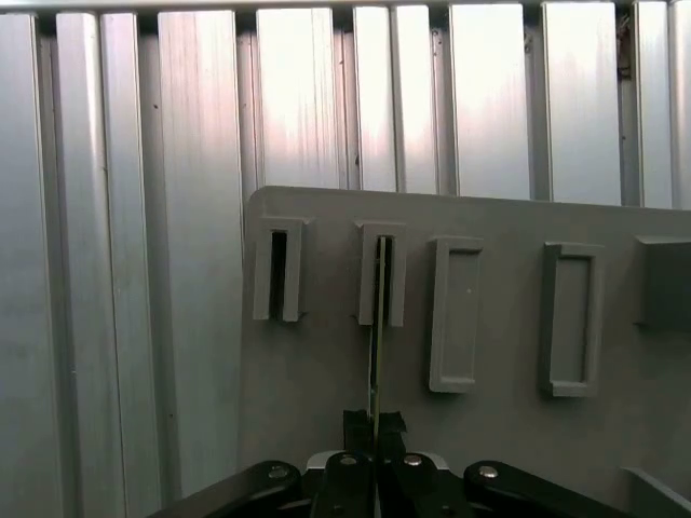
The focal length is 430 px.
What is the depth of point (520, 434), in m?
0.172
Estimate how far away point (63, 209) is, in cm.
17.3
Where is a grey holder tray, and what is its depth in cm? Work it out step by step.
Pixel: (538, 348)
Opposite edges: (461, 471), (477, 198)
Apparent span = √((477 - 461)² + (471 - 198)²) = 273 px
Physical span ≈ 10.9 cm
Distance = focal length × physical span / apparent span = 430 × 10.9 / 273 = 17.2 cm
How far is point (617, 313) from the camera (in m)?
0.172
